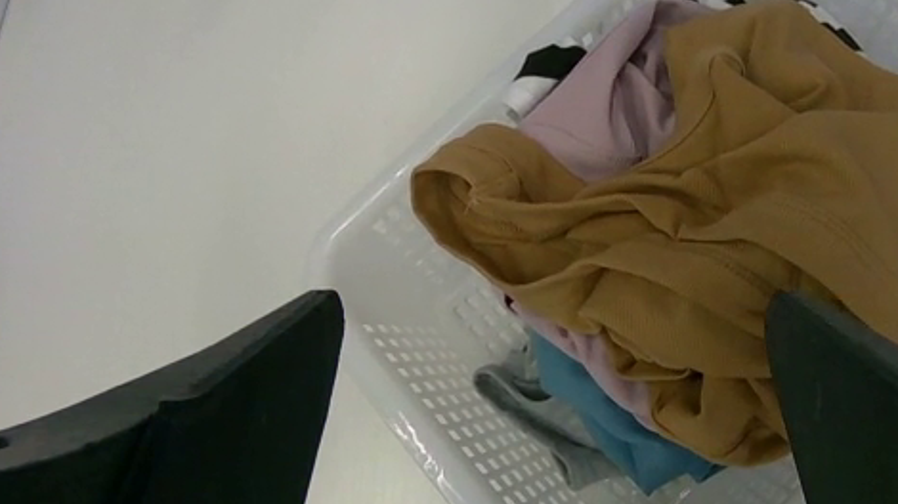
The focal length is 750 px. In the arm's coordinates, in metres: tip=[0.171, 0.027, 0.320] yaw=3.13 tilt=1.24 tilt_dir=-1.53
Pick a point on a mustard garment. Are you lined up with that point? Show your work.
Mustard garment: at (812, 174)
Where the gripper would land, going straight down: (631, 418)
Offset right in the picture ≈ 0.080 m
Offset up in the picture ≈ 0.082 m
Picture right, in the arm's axes = (cos(yaw), sin(yaw)) = (cos(3.13), sin(3.13)) = (-1.000, 0.012)
Picture up, in the arm's axes = (-sin(yaw), cos(yaw)) = (-0.012, -1.000)
Move = offset right × picture right + offset up × picture up = 0.080 × (-1.000, 0.012) + 0.082 × (-0.012, -1.000) = (-0.081, -0.081) m
New position = tip + move = (0.171, 0.027) + (-0.081, -0.081) = (0.090, -0.054) m
Distance to move = √((-0.081)² + (-0.081)²) = 0.115 m
Lined up (within 0.02 m)? 0.115 ≥ 0.02, so no
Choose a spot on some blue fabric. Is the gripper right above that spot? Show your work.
Blue fabric: at (652, 461)
Where the gripper would land, going straight down: (631, 418)
Offset right in the picture ≈ 0.008 m
Offset up in the picture ≈ -0.018 m
Picture right, in the arm's axes = (cos(yaw), sin(yaw)) = (cos(3.13), sin(3.13)) = (-1.000, 0.012)
Picture up, in the arm's axes = (-sin(yaw), cos(yaw)) = (-0.012, -1.000)
Move = offset right × picture right + offset up × picture up = 0.008 × (-1.000, 0.012) + (-0.018) × (-0.012, -1.000) = (-0.008, 0.018) m
New position = tip + move = (0.171, 0.027) + (-0.008, 0.018) = (0.163, 0.045) m
Distance to move = √((-0.008)² + 0.018²) = 0.01970 m
Lined up (within 0.02 m)? 0.01970 < 0.02, so yes
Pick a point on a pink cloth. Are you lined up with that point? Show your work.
Pink cloth: at (610, 115)
Where the gripper would land, going straight down: (631, 418)
Offset right in the picture ≈ -0.001 m
Offset up in the picture ≈ 0.134 m
Picture right, in the arm's axes = (cos(yaw), sin(yaw)) = (cos(3.13), sin(3.13)) = (-1.000, 0.012)
Picture up, in the arm's axes = (-sin(yaw), cos(yaw)) = (-0.012, -1.000)
Move = offset right × picture right + offset up × picture up = -0.001 × (-1.000, 0.012) + 0.134 × (-0.012, -1.000) = (-0.001, -0.134) m
New position = tip + move = (0.171, 0.027) + (-0.001, -0.134) = (0.170, -0.107) m
Distance to move = √((-0.001)² + (-0.134)²) = 0.134 m
Lined up (within 0.02 m)? 0.134 ≥ 0.02, so no
